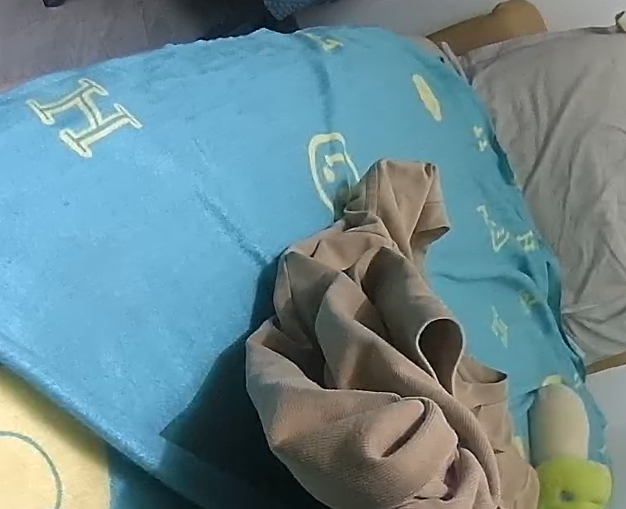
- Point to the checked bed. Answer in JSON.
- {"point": null}
- How far off is the surface at <513, 356> from whoever took this picture in millimetres? Answer in JSON.
- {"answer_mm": 695}
- Along the viewing direction, how far away is the green plush toy in millimetres? Answer in JSON.
- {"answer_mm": 603}
- Now find how far the surface at <221, 319> is from the surface at <16, 495>. Give it in millimetres. Answer in JSON.
- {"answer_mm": 129}
- Depth ordering question: the bed located at <24, 267> in front of the surface at <467, 155> relative to the camera? Answer in JSON.
- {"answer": true}
- Measure the straight-line distance from the surface at <338, 205> to the pillow located at <582, 186>. Give it in millimetres. Answer in JSON.
- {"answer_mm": 792}
